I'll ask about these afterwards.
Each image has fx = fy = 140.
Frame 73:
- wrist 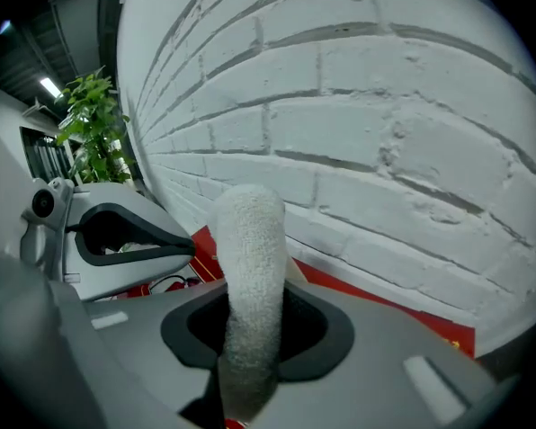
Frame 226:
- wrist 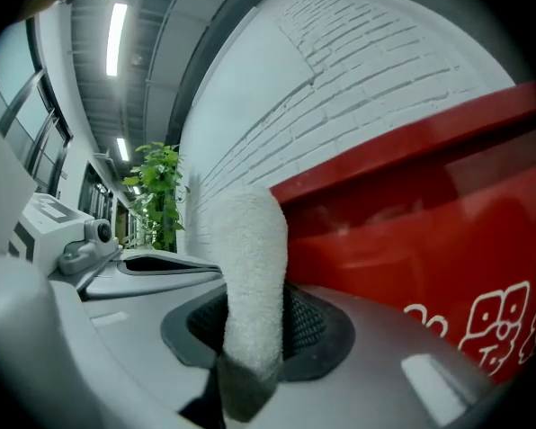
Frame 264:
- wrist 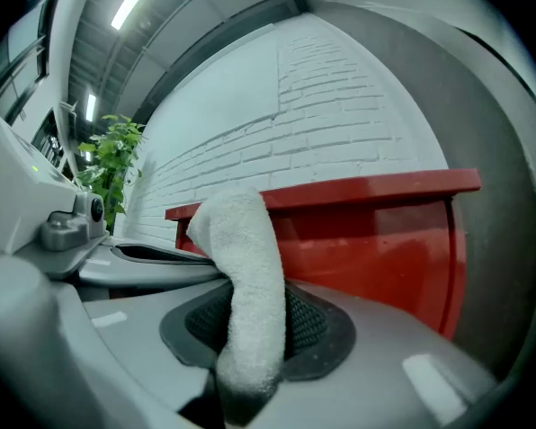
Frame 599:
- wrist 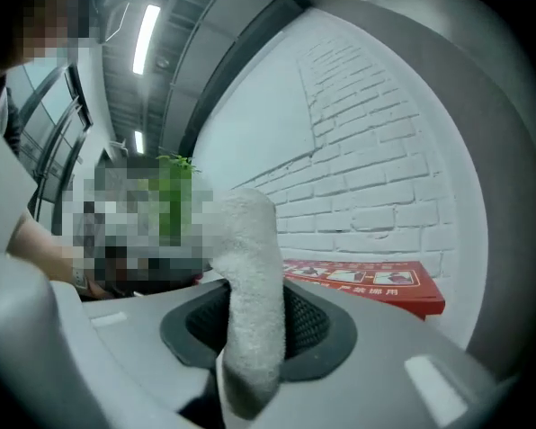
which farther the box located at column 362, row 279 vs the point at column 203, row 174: The point at column 203, row 174.
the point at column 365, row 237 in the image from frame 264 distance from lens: 8.7 centimeters.
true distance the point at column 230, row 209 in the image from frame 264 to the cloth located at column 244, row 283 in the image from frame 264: 5.0 centimeters.
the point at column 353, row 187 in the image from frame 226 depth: 7.9 centimeters.
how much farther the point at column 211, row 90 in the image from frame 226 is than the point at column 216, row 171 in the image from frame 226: 24.3 centimeters.
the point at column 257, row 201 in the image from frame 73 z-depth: 9.7 centimeters.
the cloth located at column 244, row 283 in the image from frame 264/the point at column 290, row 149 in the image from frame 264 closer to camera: The cloth located at column 244, row 283 in the image from frame 264.
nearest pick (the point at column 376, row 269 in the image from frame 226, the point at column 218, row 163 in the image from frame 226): The point at column 376, row 269 in the image from frame 226.
